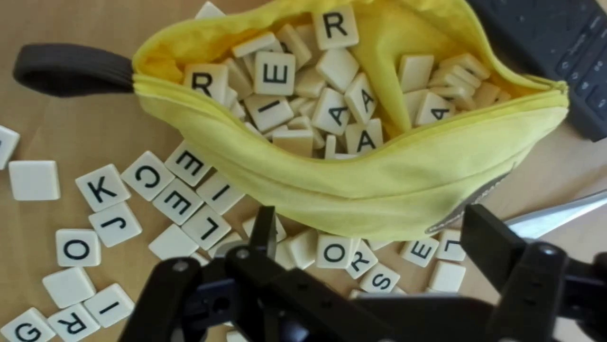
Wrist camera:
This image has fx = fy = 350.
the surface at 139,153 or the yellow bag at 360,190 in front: The yellow bag at 360,190
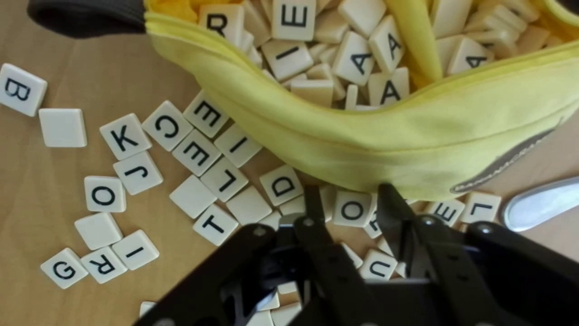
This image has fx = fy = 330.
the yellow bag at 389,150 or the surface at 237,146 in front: The yellow bag at 389,150
